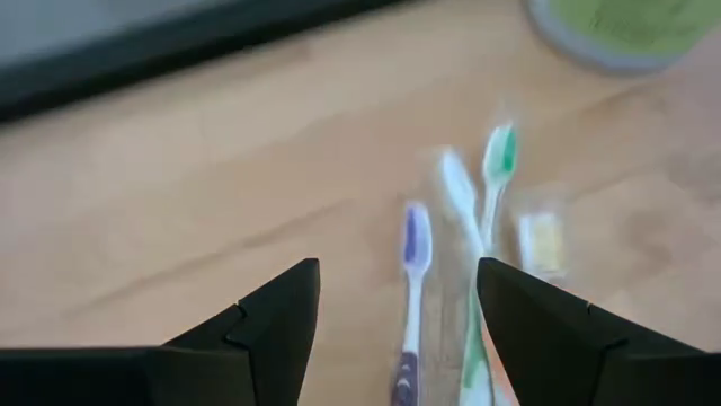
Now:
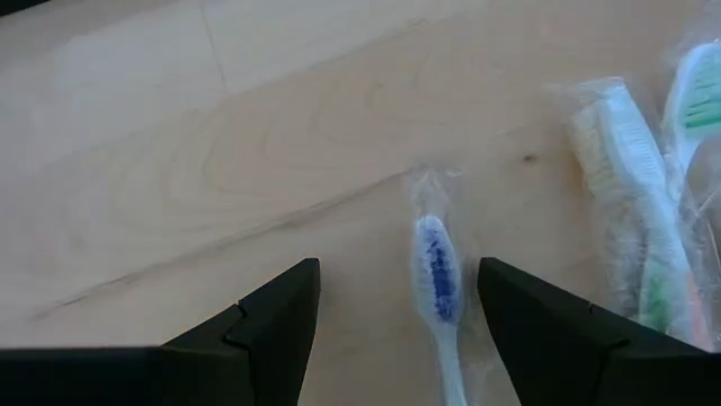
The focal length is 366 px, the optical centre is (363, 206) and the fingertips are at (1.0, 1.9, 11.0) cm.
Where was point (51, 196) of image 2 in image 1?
[83, 229]
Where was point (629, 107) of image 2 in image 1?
[456, 163]
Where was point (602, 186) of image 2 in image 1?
[442, 212]
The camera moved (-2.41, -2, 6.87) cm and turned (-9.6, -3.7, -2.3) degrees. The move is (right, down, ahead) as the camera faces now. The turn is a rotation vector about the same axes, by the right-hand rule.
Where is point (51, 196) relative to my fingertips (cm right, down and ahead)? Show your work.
In image 1: (83, 229)
Lens distortion: small
Without the rotation = (83, 229) rotated by (9.6, 3.7, 2.3) degrees = (118, 157)
Shift in x = 118 − 51 = 67 px
Pixels from centre = 118 − 363 = -245 px
Depth = (focal length × move right − pixels from centre × move ahead) ÷ shift = (366 × (-2.41) − (-245) × 6.87) ÷ 67 = (-882.06 − (-1683.15)) ÷ 67 = 801.09 ÷ 67 = 12.0 cm
Right of the camera ≈ -10.4 cm
Down from the camera ≈ -0.3 cm
Offset = (right, down, depth) − fingertips = (-10.4, -0.3, 12.0) − (1.0, 1.9, 11.0) = (-11.4, -2.2, 1.0) cm
Is that point where the fingertips would close? no
